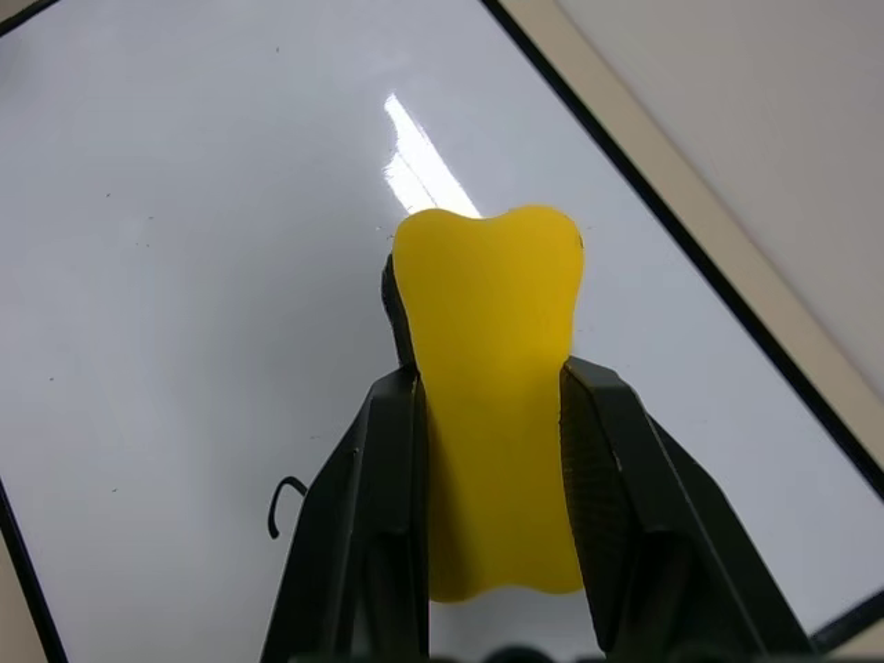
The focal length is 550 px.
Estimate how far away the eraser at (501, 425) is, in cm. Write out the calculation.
Real span ≈ 6.4 cm
Endpoints: (484, 218), (515, 586)
Apparent span = √((515 - 484)² + (586 - 218)²) = 369 px
Depth = focal length · real span / apparent span = 550 · 6.4 / 369 = 9.5 cm
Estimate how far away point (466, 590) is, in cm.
9.1
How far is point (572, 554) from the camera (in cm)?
8.9
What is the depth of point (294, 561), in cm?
6.2
